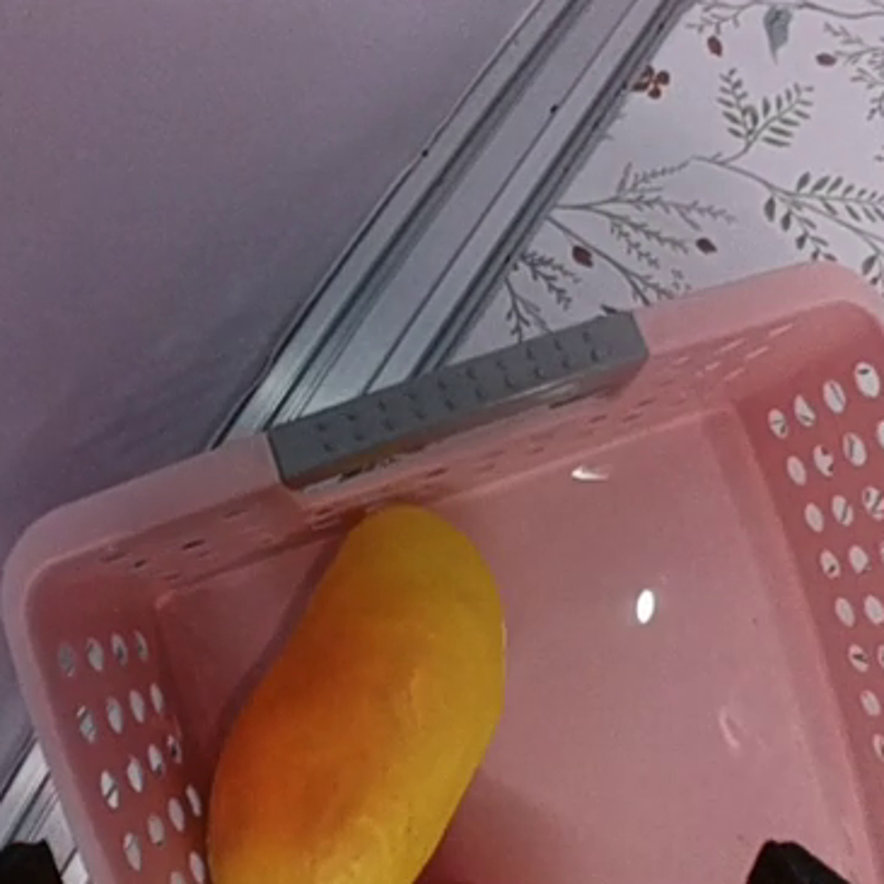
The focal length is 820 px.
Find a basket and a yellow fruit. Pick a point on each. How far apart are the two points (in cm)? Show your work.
Basket: at (706, 498), depth ≈ 24.1 cm
Yellow fruit: at (356, 745), depth ≈ 17.7 cm
Gap in the image plane ≈ 11.7 cm
Depth gap = 24.1 − 17.7 = 6.4 cm
Straight-line distance = √(gap in the image plane² + depth gap²) = √(11.7² + 6.4²) = 13.3 cm
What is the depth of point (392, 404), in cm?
16.2
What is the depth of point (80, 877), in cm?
22.7
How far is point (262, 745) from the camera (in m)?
0.184
